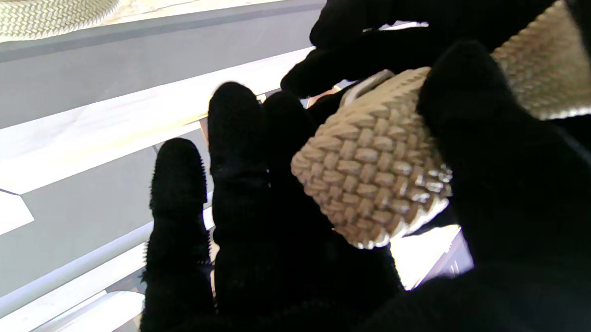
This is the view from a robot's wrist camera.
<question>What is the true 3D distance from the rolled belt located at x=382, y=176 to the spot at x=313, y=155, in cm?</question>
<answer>about 2.0 centimetres</answer>
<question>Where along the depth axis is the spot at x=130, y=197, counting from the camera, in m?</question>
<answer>about 0.334 metres</answer>
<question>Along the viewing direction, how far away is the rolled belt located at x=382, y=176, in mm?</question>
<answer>about 74 millimetres</answer>
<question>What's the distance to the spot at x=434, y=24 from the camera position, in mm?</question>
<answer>about 122 millimetres</answer>
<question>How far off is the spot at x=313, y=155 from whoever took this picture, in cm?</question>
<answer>about 7.8 centimetres</answer>
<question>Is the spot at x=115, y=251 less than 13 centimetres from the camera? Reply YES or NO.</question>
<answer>NO</answer>
